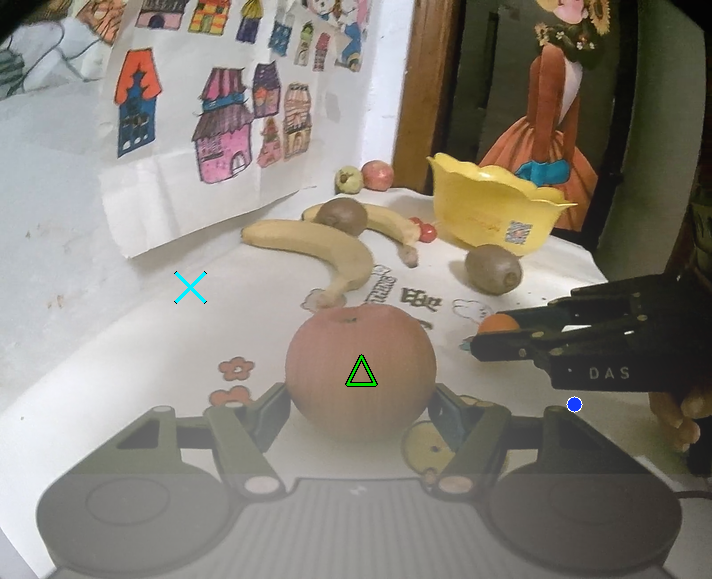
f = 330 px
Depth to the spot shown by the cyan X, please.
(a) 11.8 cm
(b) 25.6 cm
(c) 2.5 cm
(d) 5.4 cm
b
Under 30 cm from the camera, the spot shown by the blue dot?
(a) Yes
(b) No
a
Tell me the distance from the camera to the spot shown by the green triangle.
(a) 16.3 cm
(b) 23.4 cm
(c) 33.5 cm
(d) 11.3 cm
d
